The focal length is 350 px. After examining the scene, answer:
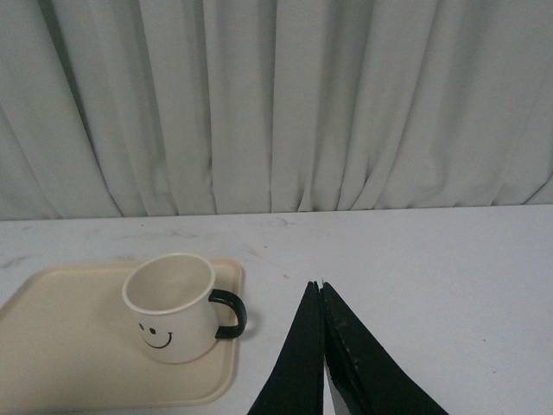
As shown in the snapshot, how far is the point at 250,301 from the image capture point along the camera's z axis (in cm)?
45.7

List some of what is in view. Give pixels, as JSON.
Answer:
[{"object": "mug", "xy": [172, 309]}]

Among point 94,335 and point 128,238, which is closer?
point 94,335

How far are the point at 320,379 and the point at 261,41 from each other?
47.7 centimetres

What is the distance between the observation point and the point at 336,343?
0.08 meters

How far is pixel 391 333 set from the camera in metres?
0.41

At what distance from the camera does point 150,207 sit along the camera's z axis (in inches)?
24.68

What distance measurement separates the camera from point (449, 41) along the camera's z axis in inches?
18.23

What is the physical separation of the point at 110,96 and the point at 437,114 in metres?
0.49

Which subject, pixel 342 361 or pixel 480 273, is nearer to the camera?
pixel 342 361

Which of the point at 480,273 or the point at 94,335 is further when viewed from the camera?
the point at 480,273

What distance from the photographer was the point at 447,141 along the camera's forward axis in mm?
552

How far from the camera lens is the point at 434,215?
626 mm

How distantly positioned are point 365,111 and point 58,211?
56.9 centimetres

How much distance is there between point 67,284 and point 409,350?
0.47m

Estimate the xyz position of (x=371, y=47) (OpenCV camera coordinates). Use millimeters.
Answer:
(125, -219, 457)

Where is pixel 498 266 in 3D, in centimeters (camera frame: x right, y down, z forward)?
(33.0, 8.2, 50.7)

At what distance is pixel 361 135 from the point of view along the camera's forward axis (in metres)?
0.53
